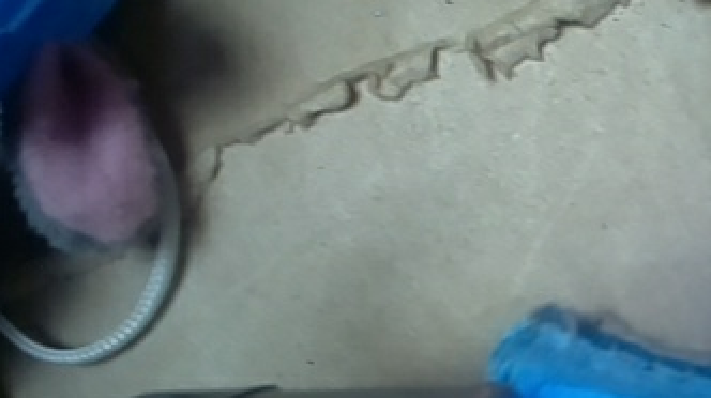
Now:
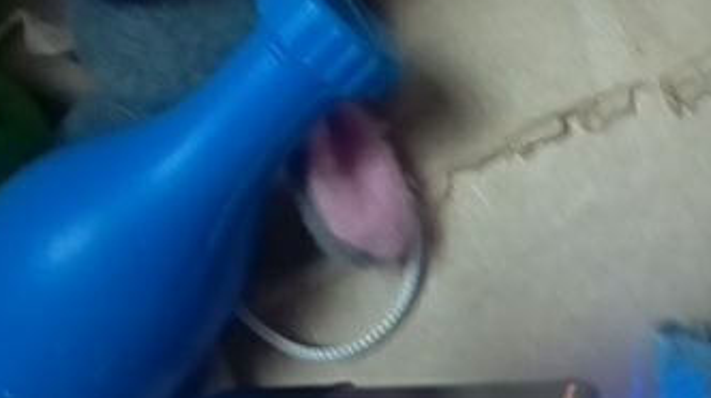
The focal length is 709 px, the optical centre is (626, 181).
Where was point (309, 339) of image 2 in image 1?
[55, 339]
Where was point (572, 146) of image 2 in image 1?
[362, 118]
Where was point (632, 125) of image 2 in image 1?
[434, 93]
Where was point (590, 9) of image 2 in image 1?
out of view
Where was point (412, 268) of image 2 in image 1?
[165, 259]
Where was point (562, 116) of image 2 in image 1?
[350, 81]
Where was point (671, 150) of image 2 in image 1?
[480, 125]
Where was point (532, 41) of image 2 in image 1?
out of view
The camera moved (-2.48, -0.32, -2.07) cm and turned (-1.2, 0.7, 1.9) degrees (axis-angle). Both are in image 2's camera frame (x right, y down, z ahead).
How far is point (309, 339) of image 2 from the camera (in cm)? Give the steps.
Same point in image 1: (55, 339)
Lens distortion: too large to triangulate
Depth by eye ≈ 10.4 cm
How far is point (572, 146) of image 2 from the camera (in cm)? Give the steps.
Same point in image 1: (362, 118)
Lens distortion: small
Corrected for the turn = (362, 118) rotated by (1.2, -0.7, -1.9) degrees = (349, 112)
Shift in x = 349 - 572 = -223 px
Pixels from centre = 349 - 626 = -277 px
Depth = (focal length · move right - pixels from centre · move ahead) / shift = (709 · (-2.48) - (-277) · (-2.07)) / (-223) = (-1758.32 - 573.39) / (-223) = -2331.71 / (-223) = 10.5 cm
